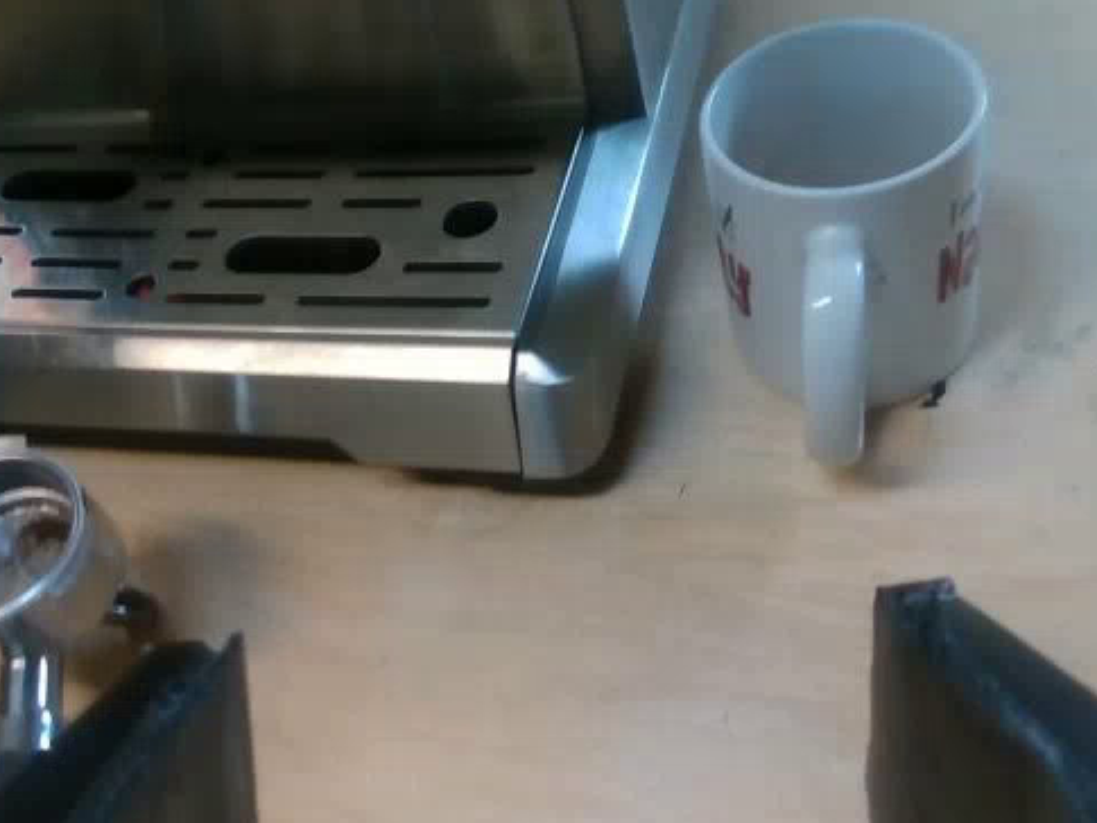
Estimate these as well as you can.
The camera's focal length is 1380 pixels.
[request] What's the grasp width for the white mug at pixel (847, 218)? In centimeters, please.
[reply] 7.8 cm
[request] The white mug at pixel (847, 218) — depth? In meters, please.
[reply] 0.383 m
